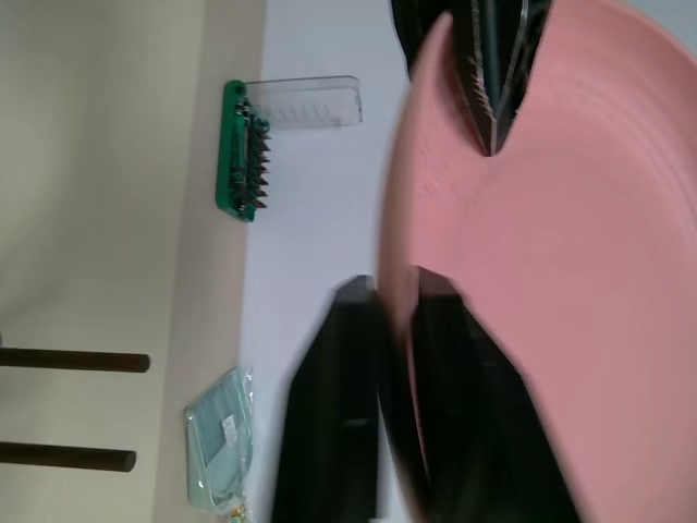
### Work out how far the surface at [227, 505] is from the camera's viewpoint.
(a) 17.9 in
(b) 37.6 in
(a) 17.9 in

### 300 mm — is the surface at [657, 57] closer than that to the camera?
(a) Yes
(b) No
(a) Yes

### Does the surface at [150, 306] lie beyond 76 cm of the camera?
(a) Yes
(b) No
(b) No

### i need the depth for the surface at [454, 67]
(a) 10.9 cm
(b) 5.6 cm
(a) 10.9 cm

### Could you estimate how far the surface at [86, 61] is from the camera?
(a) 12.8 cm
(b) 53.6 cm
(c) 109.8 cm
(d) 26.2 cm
(d) 26.2 cm

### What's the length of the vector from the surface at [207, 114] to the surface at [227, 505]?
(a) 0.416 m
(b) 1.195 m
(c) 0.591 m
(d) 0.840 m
(a) 0.416 m

